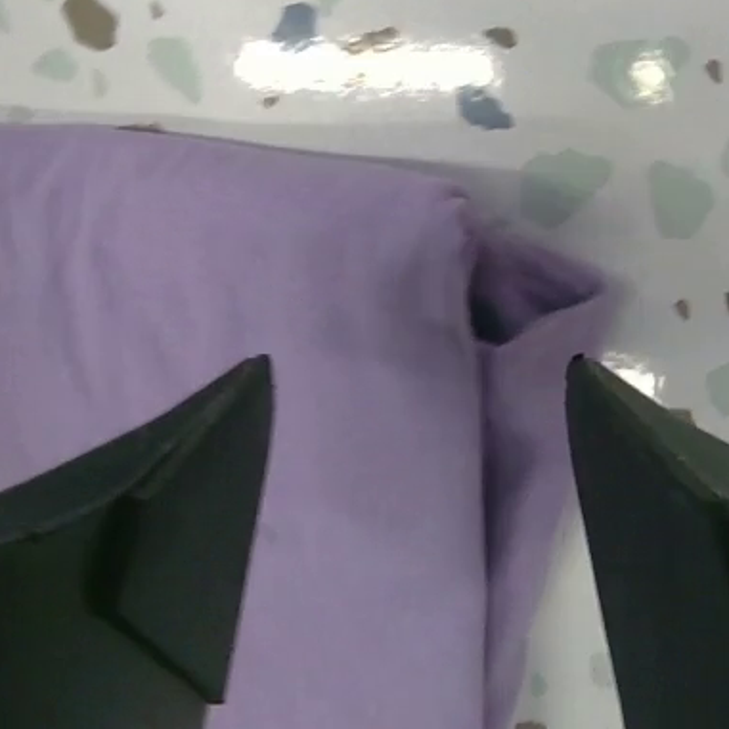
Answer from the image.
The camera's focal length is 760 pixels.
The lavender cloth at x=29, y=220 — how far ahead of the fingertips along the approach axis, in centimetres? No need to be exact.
around 8 centimetres

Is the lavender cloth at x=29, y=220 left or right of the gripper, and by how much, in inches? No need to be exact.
5 inches left

